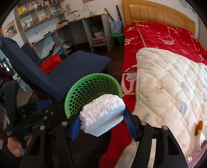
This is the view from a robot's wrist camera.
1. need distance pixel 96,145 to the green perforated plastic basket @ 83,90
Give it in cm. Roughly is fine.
51 centimeters.
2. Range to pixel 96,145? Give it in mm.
558 millimeters.
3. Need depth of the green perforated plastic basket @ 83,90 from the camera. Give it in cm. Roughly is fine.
44 centimeters.
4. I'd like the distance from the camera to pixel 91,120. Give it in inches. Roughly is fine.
4 inches.
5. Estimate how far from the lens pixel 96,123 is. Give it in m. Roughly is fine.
0.09 meters.
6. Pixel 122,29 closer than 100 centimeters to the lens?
No.
